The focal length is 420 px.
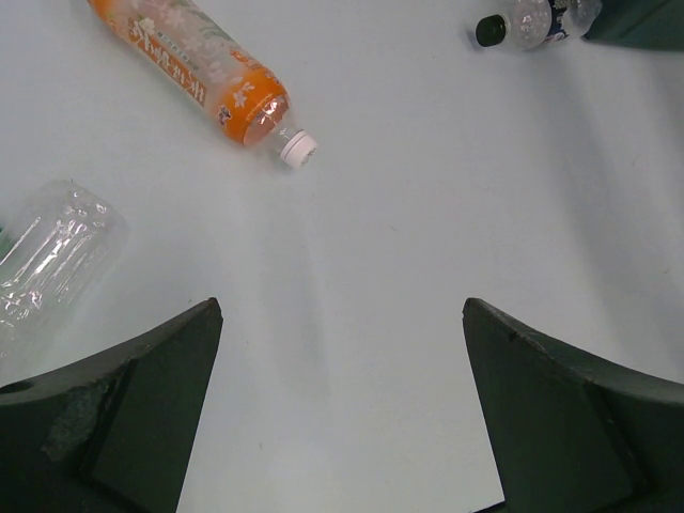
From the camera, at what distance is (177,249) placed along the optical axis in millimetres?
342

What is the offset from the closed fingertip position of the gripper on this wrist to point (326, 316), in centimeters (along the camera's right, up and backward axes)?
(-1.5, -3.2, -21.3)

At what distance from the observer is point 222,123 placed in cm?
33.7

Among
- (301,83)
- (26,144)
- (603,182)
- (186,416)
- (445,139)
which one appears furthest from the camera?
(603,182)

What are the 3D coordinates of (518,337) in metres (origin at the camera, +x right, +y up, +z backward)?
(0.042, -0.019, -0.102)

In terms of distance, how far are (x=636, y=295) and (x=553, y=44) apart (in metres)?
0.33

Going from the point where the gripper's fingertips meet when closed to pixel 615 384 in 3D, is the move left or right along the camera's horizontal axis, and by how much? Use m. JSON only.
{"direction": "right", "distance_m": 0.048}

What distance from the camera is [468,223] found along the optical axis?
42.5cm

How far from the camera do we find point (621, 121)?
0.53 metres

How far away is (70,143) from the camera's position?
0.34 metres

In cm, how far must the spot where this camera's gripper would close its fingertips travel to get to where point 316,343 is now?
21.3

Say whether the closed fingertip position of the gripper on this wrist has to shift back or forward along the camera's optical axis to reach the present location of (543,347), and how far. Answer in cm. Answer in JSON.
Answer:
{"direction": "back", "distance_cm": 5.5}

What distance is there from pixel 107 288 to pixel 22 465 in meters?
0.29

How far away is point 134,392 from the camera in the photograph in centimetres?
9.3

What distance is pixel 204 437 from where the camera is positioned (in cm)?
31.4

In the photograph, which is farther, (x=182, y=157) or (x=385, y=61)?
(x=385, y=61)

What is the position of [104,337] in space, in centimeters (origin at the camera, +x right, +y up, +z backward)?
(-18.2, -5.8, -31.2)

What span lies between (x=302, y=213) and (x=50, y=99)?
0.747 feet

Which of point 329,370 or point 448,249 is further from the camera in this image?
point 448,249

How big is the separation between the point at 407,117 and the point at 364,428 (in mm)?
308

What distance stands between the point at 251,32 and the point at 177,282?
10.17 inches

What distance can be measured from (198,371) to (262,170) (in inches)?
10.86

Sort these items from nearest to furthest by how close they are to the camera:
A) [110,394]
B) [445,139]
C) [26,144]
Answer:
[110,394] < [26,144] < [445,139]

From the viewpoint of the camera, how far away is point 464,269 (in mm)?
411

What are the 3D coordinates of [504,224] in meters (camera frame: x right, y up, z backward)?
(0.167, 0.037, -0.438)

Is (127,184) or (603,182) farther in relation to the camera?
(603,182)

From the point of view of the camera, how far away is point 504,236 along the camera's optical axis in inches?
17.08
